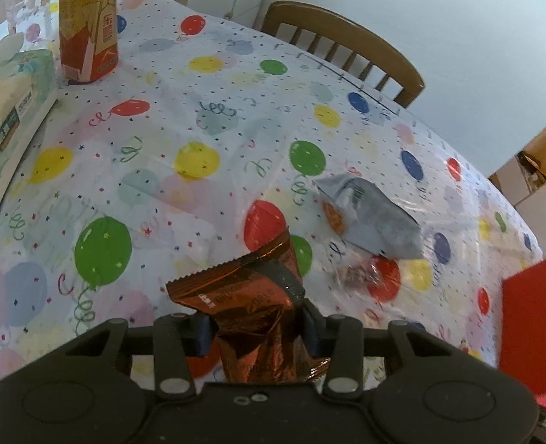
How far are the point at [463, 267] and the point at [242, 156] from each other, in millimetres? Just the number. Answer: 308
How far are the point at [476, 336] and the point at [463, 99] from each other, in millimetres? Just the number. Answer: 1038
How far are the point at [69, 331] and the point at [239, 216] from each other, in millimetres? Just the number. Answer: 159
How far does the camera sit from the point at [463, 99], in millimetres? Just the number. Answer: 893
Where along the depth axis is the point at [242, 156], counting from the camera, in millimetres? Just the number. Answer: 265
